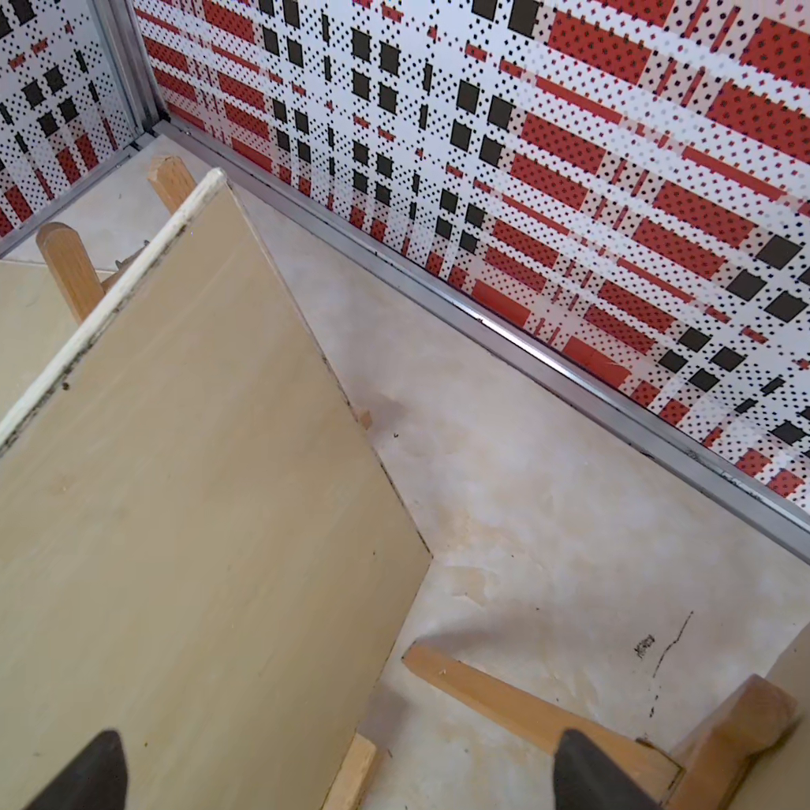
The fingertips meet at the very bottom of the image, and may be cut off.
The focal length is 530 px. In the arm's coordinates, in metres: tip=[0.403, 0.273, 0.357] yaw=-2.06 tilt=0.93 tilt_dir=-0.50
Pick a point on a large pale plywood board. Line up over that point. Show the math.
Large pale plywood board: pixel (165, 566)
Spot straight below the gripper: (326, 759)
Gap right in the image ≈ -0.063 m
Gap up in the image ≈ 0.061 m
Image right, in the arm's axes = (cos(yaw), sin(yaw)) = (cos(-2.06), sin(-2.06)) = (-0.470, -0.883)
Image up, in the arm's axes = (-sin(yaw), cos(yaw)) = (0.883, -0.470)
Move = gap right · image right + gap up · image up = -0.063 · (-0.470, -0.883) + 0.061 · (0.883, -0.470) = (0.083, 0.027) m
Goal = tip + move = (0.403, 0.273) + (0.083, 0.027) = (0.486, 0.300) m
Length of the move = √(0.083² + 0.027²) = 0.087 m
Lined up to begin with (within 0.02 m)? 0.087 ≥ 0.02, so no
